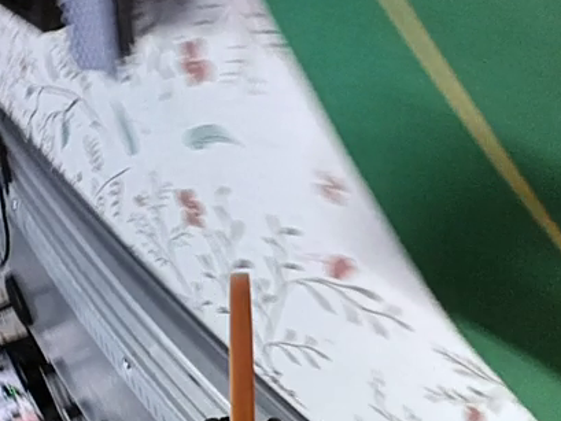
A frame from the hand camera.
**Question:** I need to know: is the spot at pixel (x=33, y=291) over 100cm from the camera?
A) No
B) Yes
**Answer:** A)

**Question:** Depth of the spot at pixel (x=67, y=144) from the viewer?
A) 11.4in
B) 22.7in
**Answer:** A)

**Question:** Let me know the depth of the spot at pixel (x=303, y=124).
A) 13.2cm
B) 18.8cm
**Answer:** A)

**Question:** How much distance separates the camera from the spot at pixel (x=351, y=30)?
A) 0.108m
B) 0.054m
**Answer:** A)

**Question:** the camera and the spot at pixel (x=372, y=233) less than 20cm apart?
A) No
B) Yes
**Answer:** B)

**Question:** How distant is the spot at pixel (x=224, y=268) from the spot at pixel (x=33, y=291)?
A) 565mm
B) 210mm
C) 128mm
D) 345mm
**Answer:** A)

